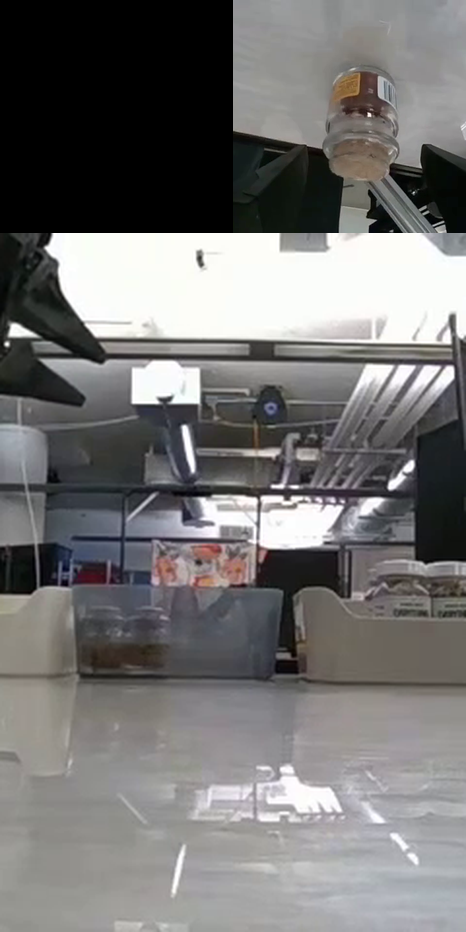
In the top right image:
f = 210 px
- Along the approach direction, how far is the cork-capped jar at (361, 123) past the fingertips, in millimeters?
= 10
